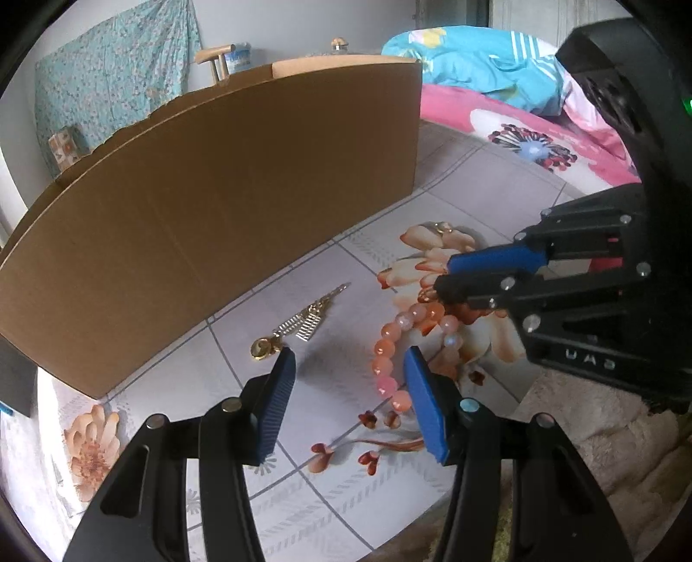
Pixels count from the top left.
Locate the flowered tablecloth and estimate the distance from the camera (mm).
(329, 268), 164 millimeters
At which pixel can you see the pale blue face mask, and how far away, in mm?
I can't see the pale blue face mask here.
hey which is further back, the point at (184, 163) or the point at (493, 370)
the point at (493, 370)
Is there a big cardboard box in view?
yes
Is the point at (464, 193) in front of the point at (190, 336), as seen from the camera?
no
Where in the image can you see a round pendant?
(299, 327)
